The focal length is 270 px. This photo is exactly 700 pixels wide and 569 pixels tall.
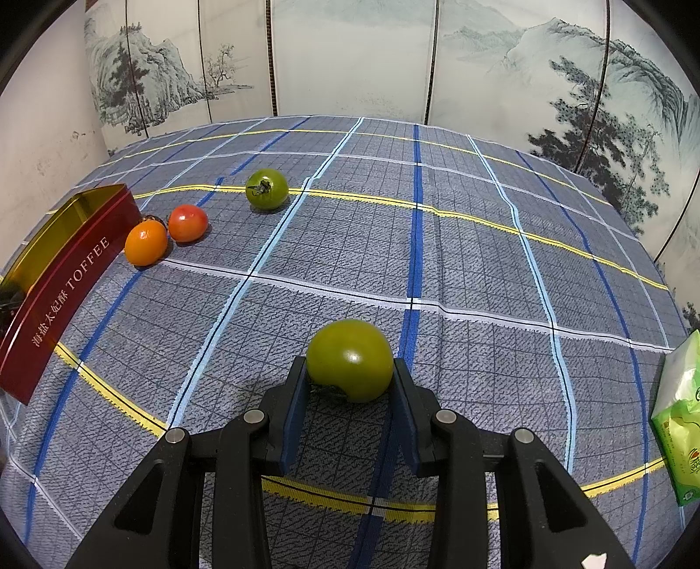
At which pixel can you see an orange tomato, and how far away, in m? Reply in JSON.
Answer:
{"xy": [145, 242], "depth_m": 0.159}

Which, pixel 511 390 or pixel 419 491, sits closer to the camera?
pixel 419 491

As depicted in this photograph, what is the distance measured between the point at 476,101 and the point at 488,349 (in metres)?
0.784

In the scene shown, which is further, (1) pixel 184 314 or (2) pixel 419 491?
(1) pixel 184 314

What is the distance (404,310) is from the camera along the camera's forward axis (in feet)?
0.499

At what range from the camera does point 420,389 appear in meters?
0.096

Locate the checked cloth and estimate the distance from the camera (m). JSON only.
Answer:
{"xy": [460, 245], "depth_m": 0.191}

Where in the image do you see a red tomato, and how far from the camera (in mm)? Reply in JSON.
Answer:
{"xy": [187, 222], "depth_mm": 176}

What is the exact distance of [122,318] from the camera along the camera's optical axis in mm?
143

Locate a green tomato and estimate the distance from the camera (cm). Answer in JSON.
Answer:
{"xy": [349, 360], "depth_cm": 9.9}

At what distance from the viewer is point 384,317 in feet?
0.488

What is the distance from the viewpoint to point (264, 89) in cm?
69.0

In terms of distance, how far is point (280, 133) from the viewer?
1.245 feet

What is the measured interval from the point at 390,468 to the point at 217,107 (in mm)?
1318

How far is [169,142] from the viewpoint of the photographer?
1.432 feet

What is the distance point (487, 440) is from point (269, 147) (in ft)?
1.322

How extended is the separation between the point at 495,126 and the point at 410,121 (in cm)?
26.7

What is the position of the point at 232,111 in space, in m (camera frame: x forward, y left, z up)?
(0.833, 0.473, 0.756)

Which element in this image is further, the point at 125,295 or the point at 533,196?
the point at 533,196

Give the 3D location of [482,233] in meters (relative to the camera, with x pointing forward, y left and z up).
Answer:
(0.203, -0.114, 0.053)

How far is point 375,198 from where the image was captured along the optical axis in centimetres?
22.9
